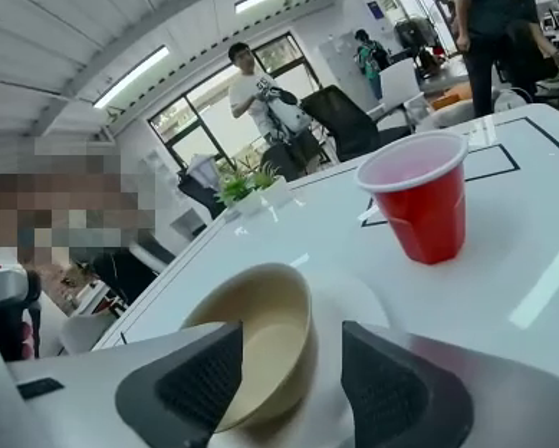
(1) Depth of the red plastic cup from the viewer in m? Write "absent" for anything that's not in the picture.
Solution: 0.105 m
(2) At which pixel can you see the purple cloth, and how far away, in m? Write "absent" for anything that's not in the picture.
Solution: absent
(3) At which pixel can you see a tan round bowl, and how far away, in m? Write "absent" for anything that's not in the picture.
Solution: (255,345), 0.165 m
